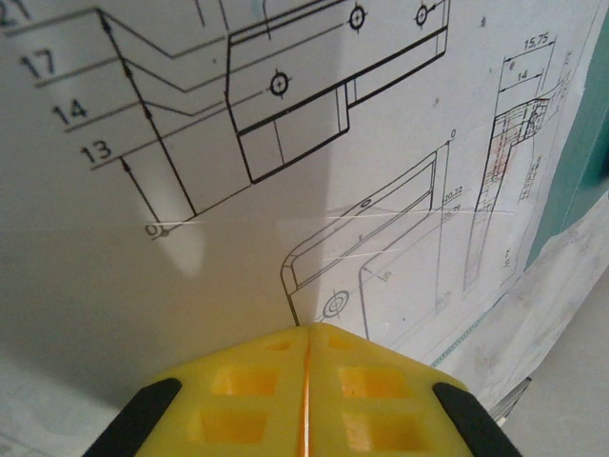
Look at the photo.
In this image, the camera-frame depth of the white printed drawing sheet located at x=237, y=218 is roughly 6.1 centimeters.
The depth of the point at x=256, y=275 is 7.0 centimeters.
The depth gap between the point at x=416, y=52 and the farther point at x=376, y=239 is 2.3 centimeters.
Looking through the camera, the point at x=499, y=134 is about 10.8 centimeters away.
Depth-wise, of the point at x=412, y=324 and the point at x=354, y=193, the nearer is the point at x=354, y=193.
